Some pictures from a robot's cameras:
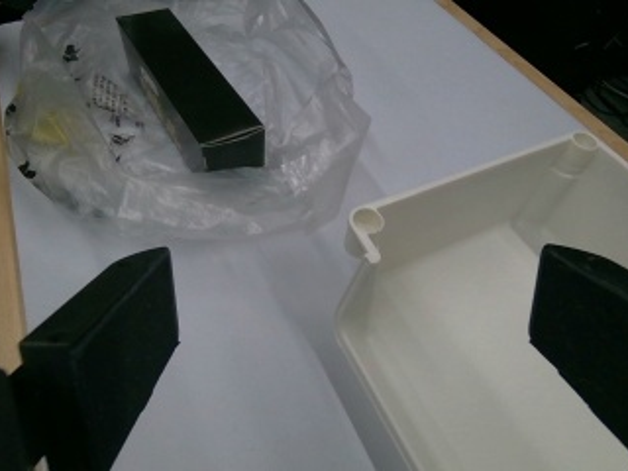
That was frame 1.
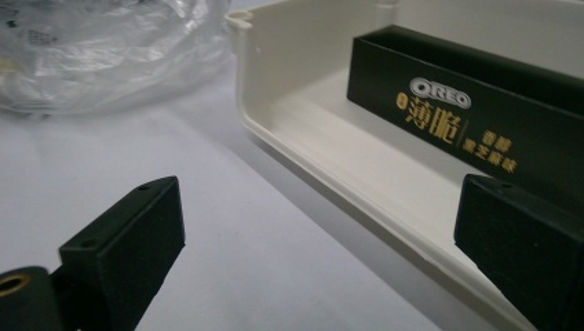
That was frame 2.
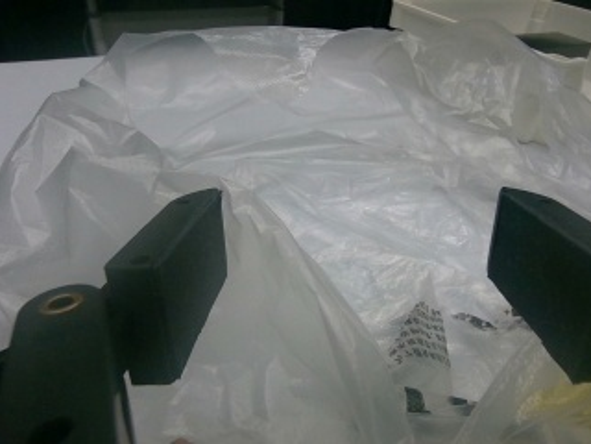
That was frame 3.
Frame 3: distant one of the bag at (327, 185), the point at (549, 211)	bag at (327, 185)
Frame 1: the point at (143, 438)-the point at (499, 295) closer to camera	point at (143, 438)
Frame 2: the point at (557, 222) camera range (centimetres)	6.4
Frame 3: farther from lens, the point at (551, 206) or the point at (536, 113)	point at (536, 113)
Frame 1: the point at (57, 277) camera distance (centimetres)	28.0
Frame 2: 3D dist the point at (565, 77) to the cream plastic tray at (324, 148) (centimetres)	14.9
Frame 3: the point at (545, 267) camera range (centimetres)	8.2
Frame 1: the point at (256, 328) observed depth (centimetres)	27.3
